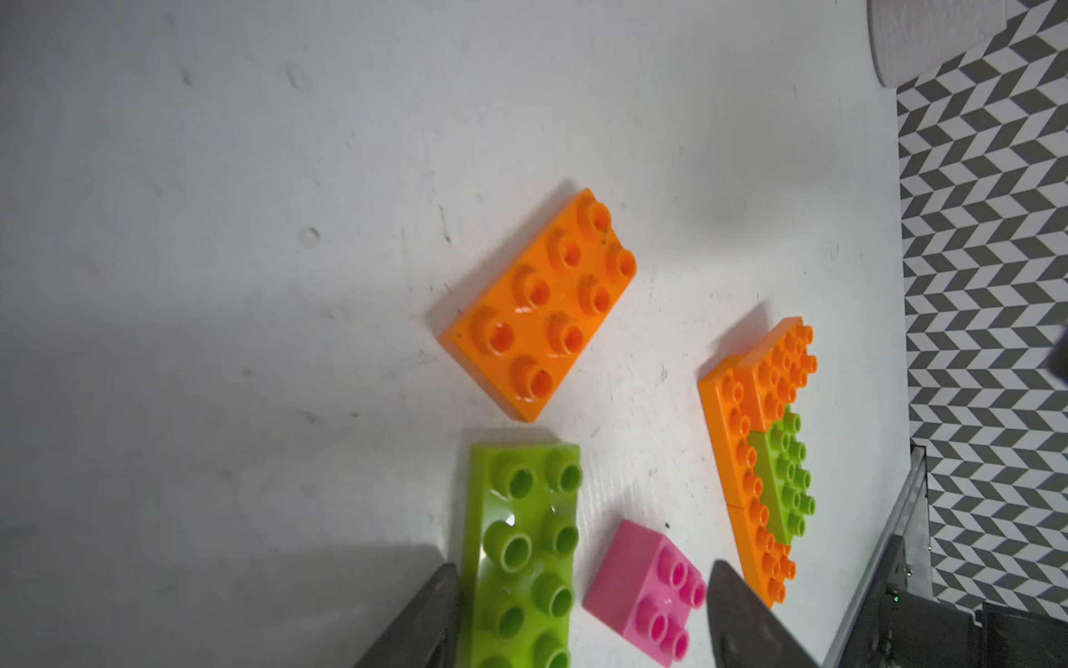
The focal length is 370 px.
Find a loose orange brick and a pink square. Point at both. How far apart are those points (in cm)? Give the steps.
Loose orange brick: at (540, 304), depth ≈ 9.9 cm
Pink square: at (643, 583), depth ≈ 11.7 cm
Offset across the image ≈ 8.5 cm
Depth offset = 11.7 − 9.9 = 1.8 cm
Straight-line distance = √(offset across the image² + depth offset²) = √(8.5² + 1.8²) = 8.7 cm
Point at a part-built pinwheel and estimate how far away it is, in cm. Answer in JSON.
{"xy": [741, 441], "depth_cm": 17.4}
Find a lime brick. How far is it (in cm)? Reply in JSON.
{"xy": [527, 549], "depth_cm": 9.2}
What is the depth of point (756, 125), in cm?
20.3
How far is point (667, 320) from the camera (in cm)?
15.4
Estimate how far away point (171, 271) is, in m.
0.06
